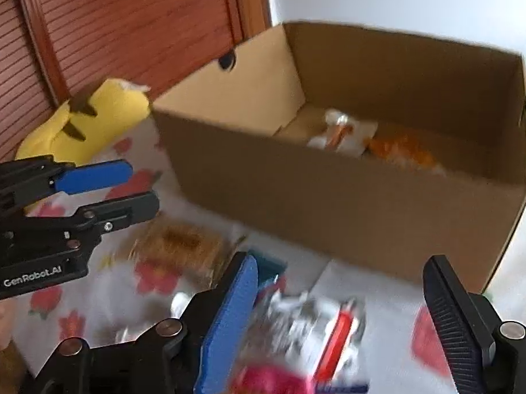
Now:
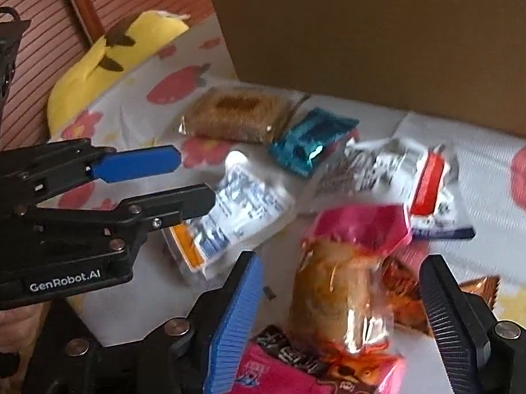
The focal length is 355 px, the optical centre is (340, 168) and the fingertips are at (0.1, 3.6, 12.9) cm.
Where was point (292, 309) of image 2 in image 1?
out of view
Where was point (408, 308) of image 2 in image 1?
out of view
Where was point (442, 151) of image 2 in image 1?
[353, 309]
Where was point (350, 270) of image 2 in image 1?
out of view
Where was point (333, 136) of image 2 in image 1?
[264, 282]
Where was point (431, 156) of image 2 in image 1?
[341, 316]
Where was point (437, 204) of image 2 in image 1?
[339, 364]
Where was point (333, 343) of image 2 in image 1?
out of view
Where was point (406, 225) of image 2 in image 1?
[309, 389]
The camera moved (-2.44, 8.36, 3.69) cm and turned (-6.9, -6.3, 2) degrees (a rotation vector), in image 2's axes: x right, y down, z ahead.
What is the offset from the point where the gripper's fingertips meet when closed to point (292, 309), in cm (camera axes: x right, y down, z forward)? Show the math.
Match in image 1: out of view, so can't triangulate
Depth by eye ≈ 14.4 cm
Right of the camera ≈ -2.1 cm
Down from the camera ≈ 6.1 cm
From the fingertips = (right, down, depth) - fingertips = (-2.1, 6.1, 14.4) - (0.1, 3.6, 12.9) = (-2.2, 2.5, 1.5) cm
Between the fingers? no
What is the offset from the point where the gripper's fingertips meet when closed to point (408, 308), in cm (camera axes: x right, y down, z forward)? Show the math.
Match in image 1: out of view, so can't triangulate
Depth by eye ≈ 14.8 cm
Right of the camera ≈ 3.1 cm
Down from the camera ≈ 6.3 cm
From the fingertips = (right, down, depth) - fingertips = (3.1, 6.3, 14.8) - (0.1, 3.6, 12.9) = (3.0, 2.7, 1.9) cm
Between the fingers? no
